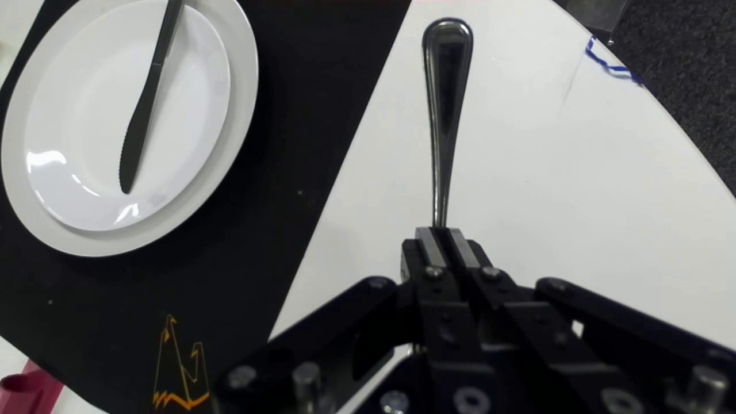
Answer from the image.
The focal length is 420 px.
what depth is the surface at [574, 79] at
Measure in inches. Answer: around 10.3 in
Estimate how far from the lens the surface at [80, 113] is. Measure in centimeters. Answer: around 35.4 cm
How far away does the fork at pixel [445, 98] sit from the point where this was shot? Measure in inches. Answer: around 6.5 in
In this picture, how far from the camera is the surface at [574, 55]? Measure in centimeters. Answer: around 26.3 cm
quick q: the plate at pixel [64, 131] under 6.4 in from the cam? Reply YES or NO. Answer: NO
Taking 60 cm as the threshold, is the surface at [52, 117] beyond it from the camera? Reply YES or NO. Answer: NO
